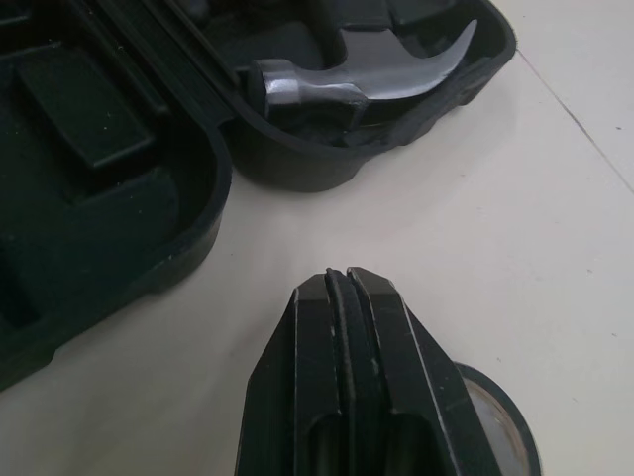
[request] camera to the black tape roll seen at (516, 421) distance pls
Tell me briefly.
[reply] Around 10.0cm.
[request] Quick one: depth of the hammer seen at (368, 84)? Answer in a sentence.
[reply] It's about 12.8cm away.
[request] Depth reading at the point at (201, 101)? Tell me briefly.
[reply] Approximately 11.3cm.
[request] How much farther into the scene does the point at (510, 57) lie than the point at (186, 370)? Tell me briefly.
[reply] Around 5.1cm, I think.
